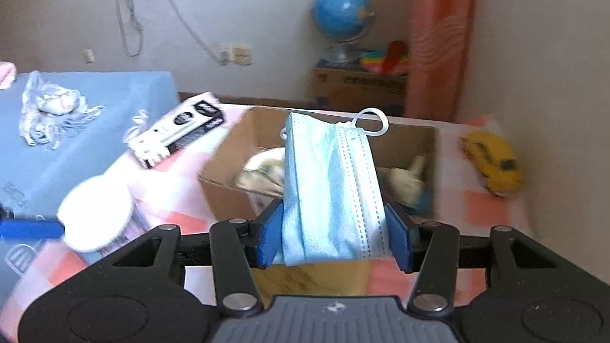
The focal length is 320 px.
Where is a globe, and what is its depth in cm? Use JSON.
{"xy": [343, 17], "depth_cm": 101.8}
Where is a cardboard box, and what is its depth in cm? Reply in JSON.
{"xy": [343, 89], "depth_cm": 111.8}
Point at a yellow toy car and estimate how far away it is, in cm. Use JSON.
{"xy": [488, 150], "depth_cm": 37.5}
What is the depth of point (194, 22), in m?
1.34
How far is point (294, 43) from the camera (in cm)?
132.1
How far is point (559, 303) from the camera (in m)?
0.05
